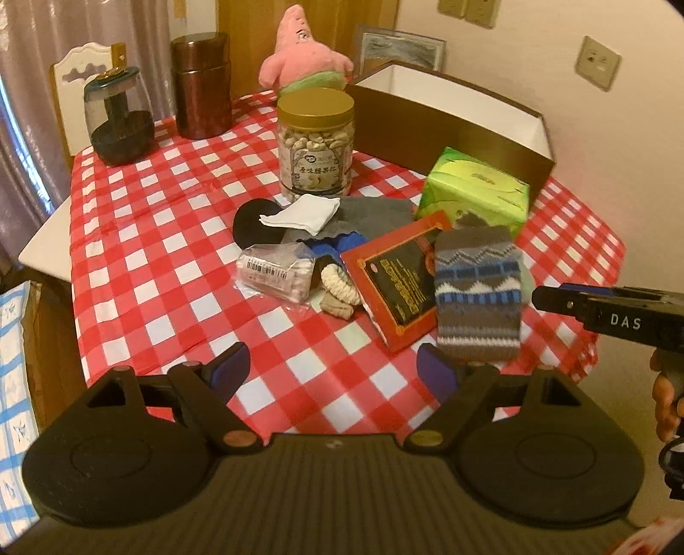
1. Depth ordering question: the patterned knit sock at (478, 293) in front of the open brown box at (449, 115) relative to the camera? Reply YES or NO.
YES
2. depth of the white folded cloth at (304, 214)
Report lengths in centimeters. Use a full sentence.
The white folded cloth at (304, 214) has a depth from the camera of 33.0 cm.
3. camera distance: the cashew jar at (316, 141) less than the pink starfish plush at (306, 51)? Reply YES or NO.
YES
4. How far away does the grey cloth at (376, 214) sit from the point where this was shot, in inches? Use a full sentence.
Measured from the camera, the grey cloth at (376, 214) is 15.5 in away.
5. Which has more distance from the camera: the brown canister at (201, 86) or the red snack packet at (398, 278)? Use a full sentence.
Of the pair the red snack packet at (398, 278) and the brown canister at (201, 86), the one farther out is the brown canister.
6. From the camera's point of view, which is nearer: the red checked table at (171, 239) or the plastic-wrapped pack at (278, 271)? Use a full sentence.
Looking at the red checked table at (171, 239) and the plastic-wrapped pack at (278, 271), the camera sits closer to the plastic-wrapped pack.
